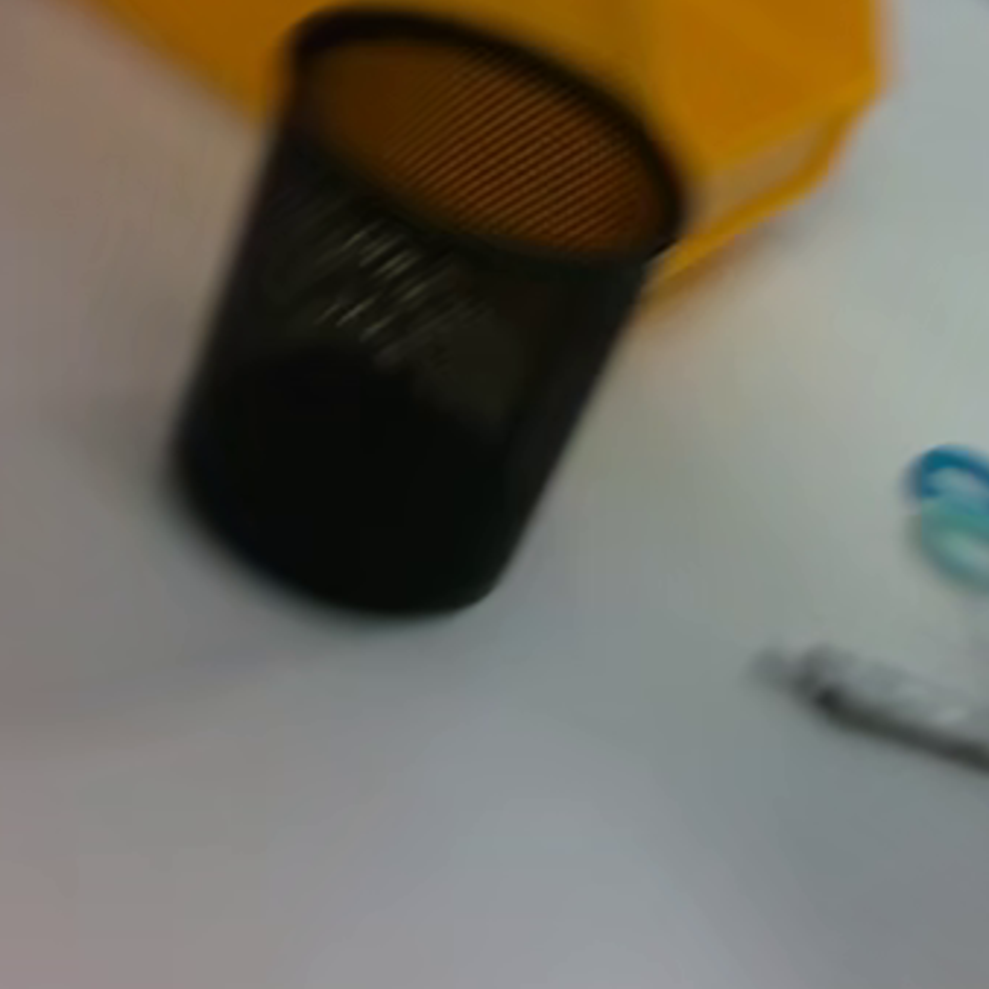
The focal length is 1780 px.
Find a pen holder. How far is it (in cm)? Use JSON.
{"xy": [425, 314], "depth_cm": 31.9}
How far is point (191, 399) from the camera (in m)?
0.365
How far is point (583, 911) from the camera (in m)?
0.332
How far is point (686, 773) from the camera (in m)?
0.370
